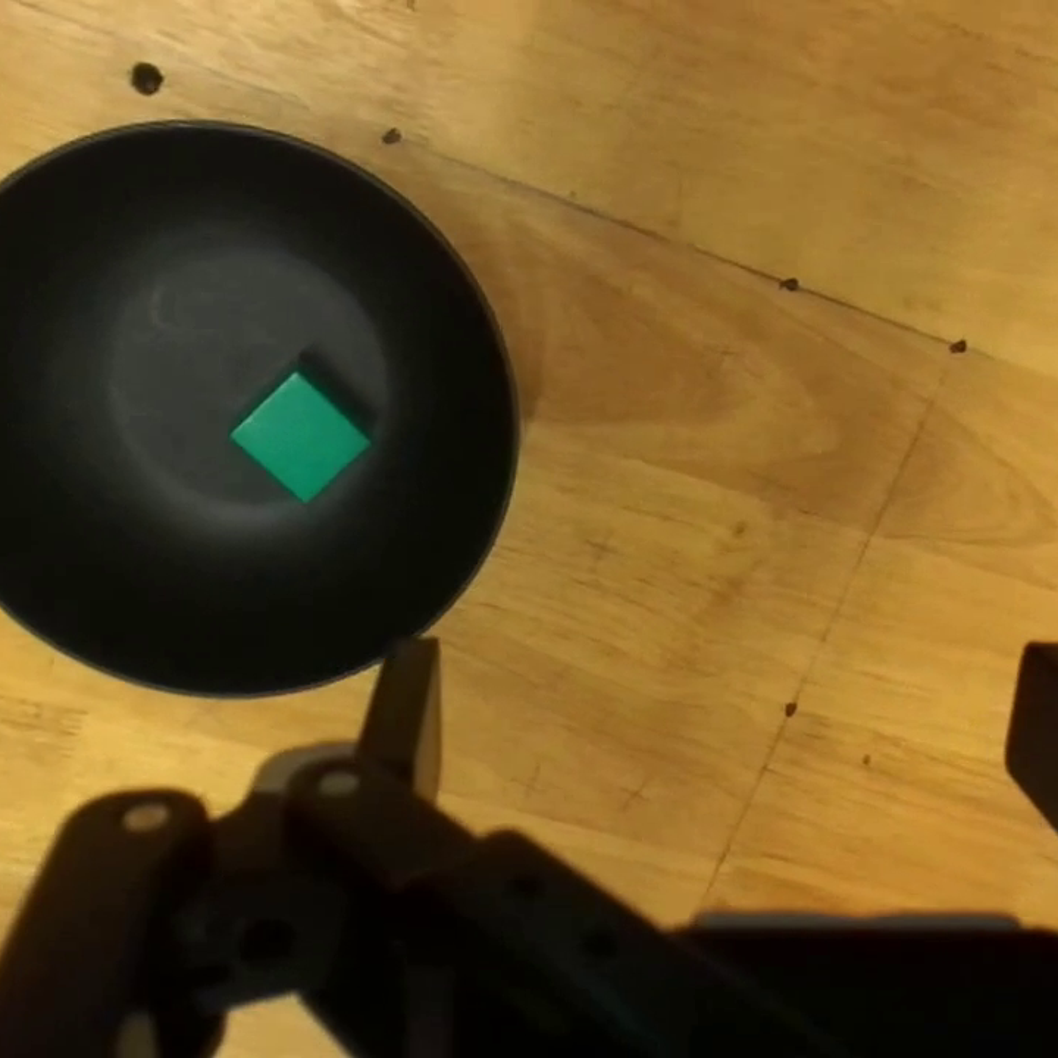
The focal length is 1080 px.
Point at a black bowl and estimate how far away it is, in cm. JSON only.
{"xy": [188, 274], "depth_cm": 34.9}
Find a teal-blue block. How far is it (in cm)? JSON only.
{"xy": [293, 435], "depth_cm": 34.8}
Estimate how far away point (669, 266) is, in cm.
36.9
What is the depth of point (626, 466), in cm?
39.2
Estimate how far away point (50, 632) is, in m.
0.329
